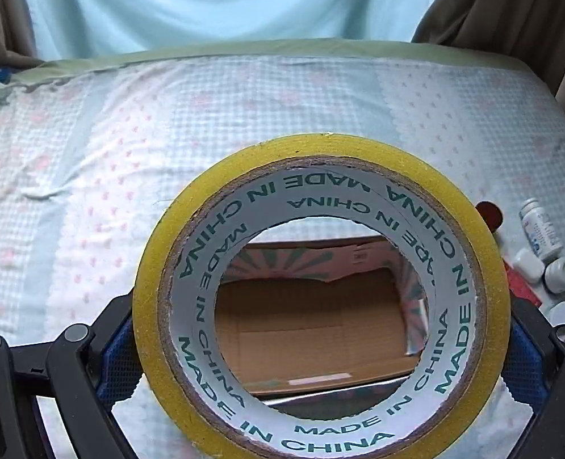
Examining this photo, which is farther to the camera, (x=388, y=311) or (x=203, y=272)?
(x=388, y=311)

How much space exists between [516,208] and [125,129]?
2.458ft

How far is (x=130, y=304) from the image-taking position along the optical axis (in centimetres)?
9.2

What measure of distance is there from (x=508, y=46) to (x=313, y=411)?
1.025 meters

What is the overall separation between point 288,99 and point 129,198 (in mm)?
354

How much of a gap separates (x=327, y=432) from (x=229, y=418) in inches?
1.07

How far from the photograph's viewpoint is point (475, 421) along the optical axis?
1.208ft

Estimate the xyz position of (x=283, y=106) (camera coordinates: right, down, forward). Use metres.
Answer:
(-0.001, -0.232, 0.636)

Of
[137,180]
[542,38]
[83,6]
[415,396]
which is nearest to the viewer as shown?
[415,396]

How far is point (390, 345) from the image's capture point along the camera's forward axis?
43.3cm

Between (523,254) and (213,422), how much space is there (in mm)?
557

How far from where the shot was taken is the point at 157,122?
2.051 ft

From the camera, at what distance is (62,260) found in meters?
0.489

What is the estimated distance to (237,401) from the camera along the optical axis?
9.2 cm

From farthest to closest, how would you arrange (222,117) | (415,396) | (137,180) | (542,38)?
(542,38) → (222,117) → (137,180) → (415,396)

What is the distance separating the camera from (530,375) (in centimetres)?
6.5

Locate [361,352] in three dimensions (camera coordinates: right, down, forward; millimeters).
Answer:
(98, 164, 431)

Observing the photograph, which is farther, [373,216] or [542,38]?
[542,38]

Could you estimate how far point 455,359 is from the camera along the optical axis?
81 mm

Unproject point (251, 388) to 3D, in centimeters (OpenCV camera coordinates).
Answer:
(-3.5, 16.8, 34.0)

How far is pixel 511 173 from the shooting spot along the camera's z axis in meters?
0.554
